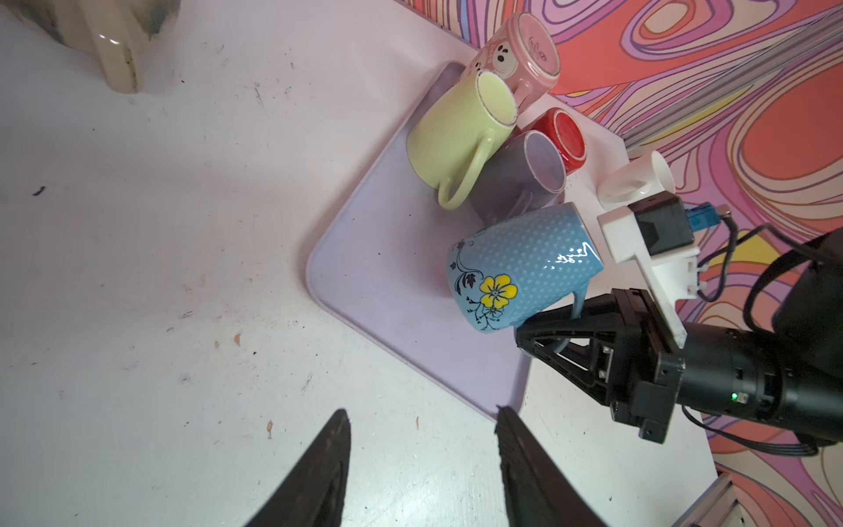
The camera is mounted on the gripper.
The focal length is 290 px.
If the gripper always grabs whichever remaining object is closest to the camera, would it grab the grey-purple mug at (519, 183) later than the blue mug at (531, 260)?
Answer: yes
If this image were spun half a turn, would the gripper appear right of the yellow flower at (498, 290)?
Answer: yes
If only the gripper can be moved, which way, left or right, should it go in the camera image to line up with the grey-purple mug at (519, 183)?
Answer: right
